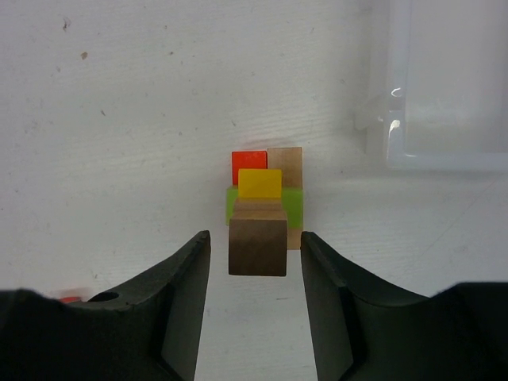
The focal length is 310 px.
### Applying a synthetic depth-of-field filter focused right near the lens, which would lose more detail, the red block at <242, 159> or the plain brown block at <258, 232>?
the red block

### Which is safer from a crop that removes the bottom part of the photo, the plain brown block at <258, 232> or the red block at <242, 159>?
the red block

